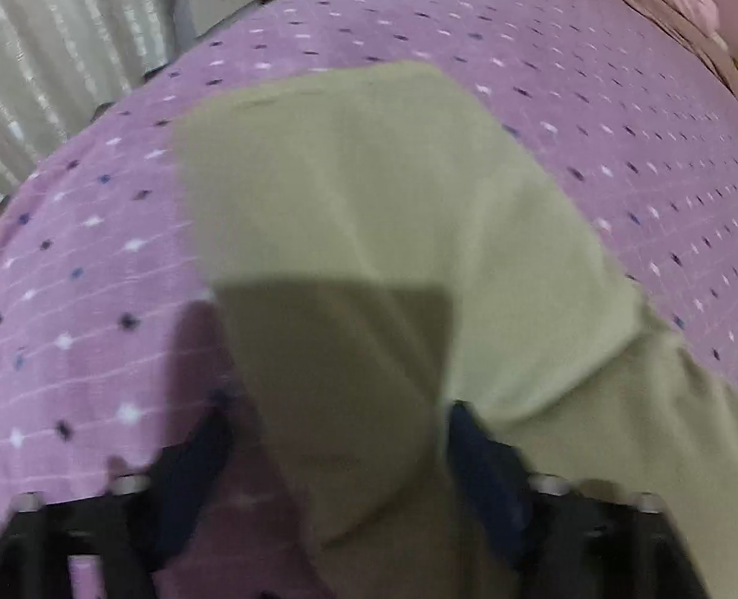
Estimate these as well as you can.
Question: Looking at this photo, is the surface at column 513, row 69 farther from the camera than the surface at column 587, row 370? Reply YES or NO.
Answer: YES

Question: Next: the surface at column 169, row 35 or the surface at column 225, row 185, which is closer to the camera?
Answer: the surface at column 225, row 185

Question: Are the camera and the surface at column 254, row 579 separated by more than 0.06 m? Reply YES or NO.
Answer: YES

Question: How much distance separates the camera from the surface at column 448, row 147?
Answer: 0.178 m

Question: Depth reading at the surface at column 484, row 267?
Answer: 0.147 m

